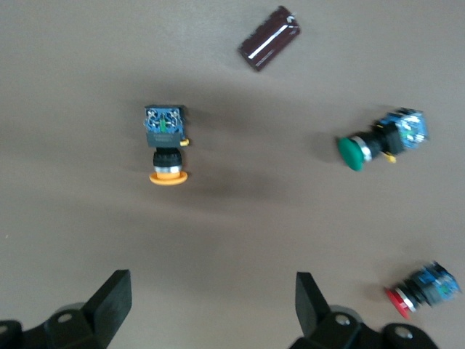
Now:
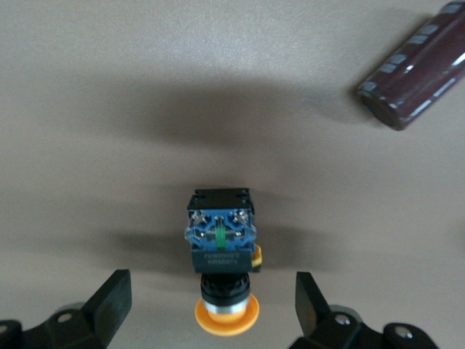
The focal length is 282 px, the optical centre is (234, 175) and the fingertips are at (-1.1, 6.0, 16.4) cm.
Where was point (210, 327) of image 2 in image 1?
[157, 181]
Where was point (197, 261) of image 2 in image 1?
[149, 138]
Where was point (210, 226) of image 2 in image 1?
[157, 119]
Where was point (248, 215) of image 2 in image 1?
[178, 113]
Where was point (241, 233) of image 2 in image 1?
[174, 123]
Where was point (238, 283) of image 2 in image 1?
[173, 155]
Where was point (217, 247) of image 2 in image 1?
[161, 131]
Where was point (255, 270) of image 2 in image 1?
[183, 148]
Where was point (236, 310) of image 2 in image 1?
[173, 171]
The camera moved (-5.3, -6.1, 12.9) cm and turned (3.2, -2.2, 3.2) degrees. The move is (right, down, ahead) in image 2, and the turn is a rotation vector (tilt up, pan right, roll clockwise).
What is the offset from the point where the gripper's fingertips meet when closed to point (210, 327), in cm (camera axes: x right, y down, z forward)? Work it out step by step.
In image 1: (157, 181)
Lens distortion: small
Corrected for the turn = (157, 181) rotated by (-3.2, 2.2, -3.2) degrees = (169, 201)
Shift in y = 201 - 327 = -126 px
Pixels from centre = 201 - 175 = 26 px
Depth = (focal length * move down - pixels from centre * move ahead) / shift = (282 * (-6.1) - 26 * 12.9) / (-126) = (-1720.2 - 335.4) / (-126) = -2055.6 / (-126) = 16.3 cm
Right of the camera = (x - centre x) * depth / focal length = (210 - 234) * 16.3 / 282 = -1.4 cm
Down from the camera = (y - centre y) * depth / focal length = (327 - 175) * 16.3 / 282 = 8.8 cm
From the fingertips = (right, down, depth) - fingertips = (-1.4, 8.8, 16.3) - (-1.1, 6.0, 16.4) = (-0.3, 2.8, -0.1) cm
Between the fingers? no
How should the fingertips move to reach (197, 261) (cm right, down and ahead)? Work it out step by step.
In image 1: (149, 138)
Lens distortion: small
Corrected for the turn = (149, 138) rotated by (-3.2, 2.2, -3.2) degrees = (160, 159)
Shift in y = 159 - 261 = -102 px
Pixels from centre = 159 - 175 = -16 px
Depth = (focal length * move down - pixels from centre * move ahead) / shift = (282 * (-6.1) - (-16) * 12.9) / (-102) = (-1720.2 - (-206.4)) / (-102) = -1513.8 / (-102) = 14.8 cm
Right of the camera = (x - centre x) * depth / focal length = (197 - 234) * 14.8 / 282 = -1.9 cm
Down from the camera = (y - centre y) * depth / focal length = (261 - 175) * 14.8 / 282 = 4.5 cm
From the fingertips = (right, down, depth) - fingertips = (-1.9, 4.5, 14.8) - (-1.1, 6.0, 16.4) = (-0.8, -1.5, -1.6) cm
Between the fingers? maybe
